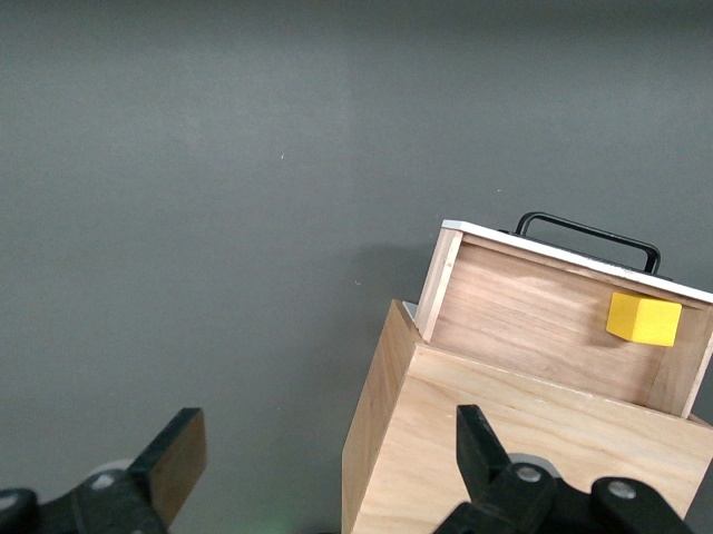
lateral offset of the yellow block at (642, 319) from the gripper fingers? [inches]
It comes to 12.4 in right.
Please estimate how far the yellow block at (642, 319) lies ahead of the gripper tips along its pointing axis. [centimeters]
Approximately 30.1 cm.
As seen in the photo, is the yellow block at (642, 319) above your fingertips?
Yes.
